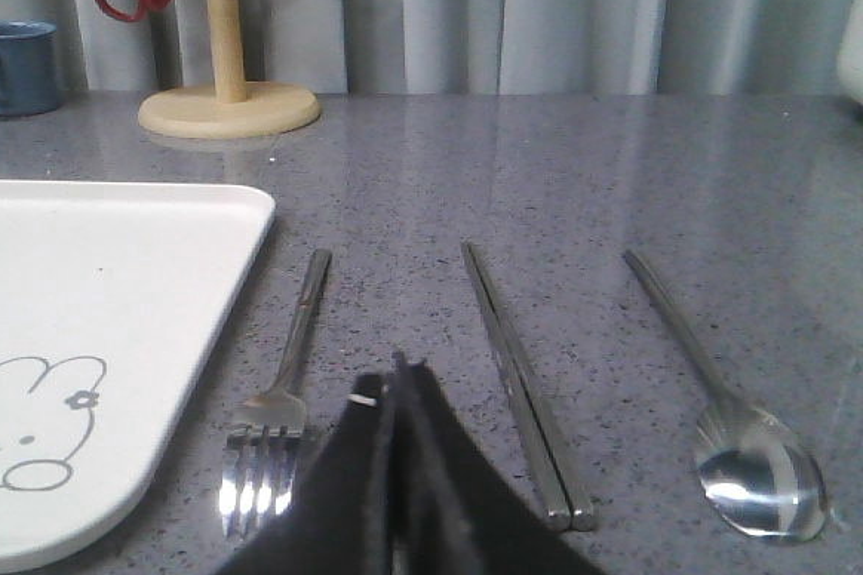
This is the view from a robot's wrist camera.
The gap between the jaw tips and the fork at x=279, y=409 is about 13.2 centimeters.
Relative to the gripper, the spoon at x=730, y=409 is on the right.
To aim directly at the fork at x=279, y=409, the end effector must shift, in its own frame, down.
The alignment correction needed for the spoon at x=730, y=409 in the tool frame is 11.8 centimeters right and 8.0 centimeters down.
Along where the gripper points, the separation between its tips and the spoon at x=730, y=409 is 12.2 centimeters.
